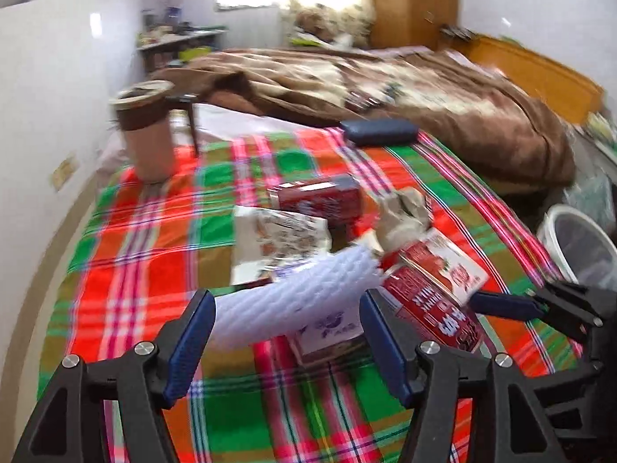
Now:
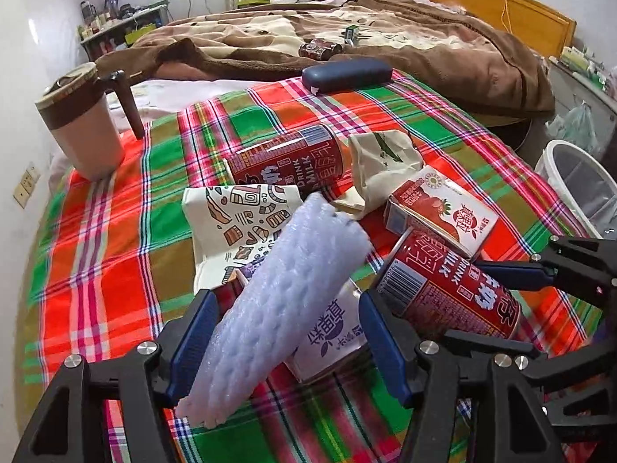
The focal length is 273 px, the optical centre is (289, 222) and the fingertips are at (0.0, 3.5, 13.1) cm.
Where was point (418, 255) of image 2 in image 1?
[399, 286]
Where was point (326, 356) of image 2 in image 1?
[324, 339]
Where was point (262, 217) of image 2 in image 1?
[294, 238]
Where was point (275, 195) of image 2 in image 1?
[307, 223]
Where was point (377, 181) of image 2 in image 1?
[392, 235]
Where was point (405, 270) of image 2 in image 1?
[388, 296]
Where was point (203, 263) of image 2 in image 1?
[239, 266]
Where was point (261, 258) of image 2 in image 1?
[289, 268]
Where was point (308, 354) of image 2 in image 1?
[313, 336]
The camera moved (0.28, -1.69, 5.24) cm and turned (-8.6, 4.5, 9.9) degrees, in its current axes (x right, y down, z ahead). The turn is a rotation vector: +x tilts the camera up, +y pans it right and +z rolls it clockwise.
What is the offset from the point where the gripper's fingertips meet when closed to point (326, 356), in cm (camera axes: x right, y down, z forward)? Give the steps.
Same point in image 1: (324, 339)
Lens distortion: significant, but it mostly cancels in the depth
With the camera's turn undone = (324, 339) rotated by (8.6, -4.5, -9.9) degrees = (316, 287)
Disparity in y = 287 - 356 = -69 px
Pixels from centre = 287 - 222 = 65 px
Depth = (focal length * move down - pixels from centre * move ahead) / disparity = (273 * (-1.69) - 65 * 5.24) / (-69) = (-461.37 - 340.6) / (-69) = -801.97 / (-69) = 11.6 cm
Right of the camera: about 1.7 cm
Down from the camera: about 6.2 cm
From the fingertips = (right, down, depth) - fingertips = (1.7, 6.2, 11.6) - (0.0, 3.5, 13.1) = (1.7, 2.7, -1.5) cm
If I closed now, would that point be between the fingertips? no
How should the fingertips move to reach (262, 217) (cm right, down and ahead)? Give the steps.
Same point in image 1: (294, 238)
Lens distortion: small
With the camera's turn undone = (294, 238) rotated by (8.6, -4.5, -9.9) degrees = (272, 198)
Disparity in y = 198 - 217 = -19 px
Pixels from centre = 198 - 222 = -24 px
Depth = (focal length * move down - pixels from centre * move ahead) / disparity = (273 * (-1.69) - (-24) * 5.24) / (-19) = (-461.37 - (-125.76)) / (-19) = -335.61 / (-19) = 17.7 cm
Right of the camera = (x - centre x) * depth / focal length = (262 - 289) * 17.7 / 273 = -1.8 cm
Down from the camera = (y - centre y) * depth / focal length = (217 - 222) * 17.7 / 273 = -0.3 cm
From the fingertips = (right, down, depth) - fingertips = (-1.8, -0.3, 17.7) - (0.0, 3.5, 13.1) = (-1.8, -3.8, 4.6) cm
If I closed now, would that point be between the fingertips? no
